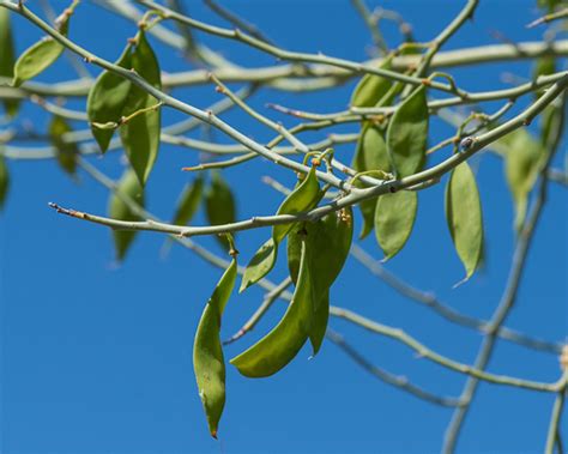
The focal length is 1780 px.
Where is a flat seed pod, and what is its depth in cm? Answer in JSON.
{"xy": [212, 350], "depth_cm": 66.5}
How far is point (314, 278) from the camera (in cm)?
67.1
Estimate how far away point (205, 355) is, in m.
0.663
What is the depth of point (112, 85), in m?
0.792
